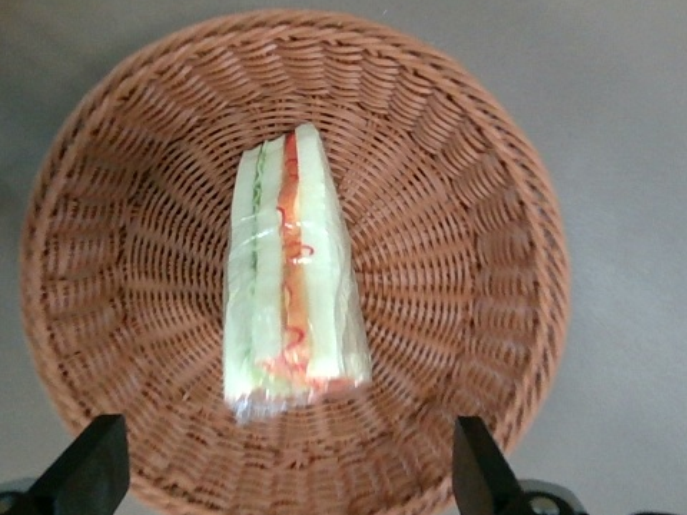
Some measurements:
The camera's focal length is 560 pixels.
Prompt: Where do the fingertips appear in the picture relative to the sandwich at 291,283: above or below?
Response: Below

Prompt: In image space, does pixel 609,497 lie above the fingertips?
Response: No

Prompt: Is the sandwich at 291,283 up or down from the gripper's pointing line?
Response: Up

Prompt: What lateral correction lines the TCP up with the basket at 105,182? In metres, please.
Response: Left: 0.116 m

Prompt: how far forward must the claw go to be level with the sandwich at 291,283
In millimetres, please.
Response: Approximately 75 mm

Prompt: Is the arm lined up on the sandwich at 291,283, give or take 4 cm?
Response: Yes

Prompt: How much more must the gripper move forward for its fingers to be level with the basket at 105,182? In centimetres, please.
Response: Approximately 15.9 cm

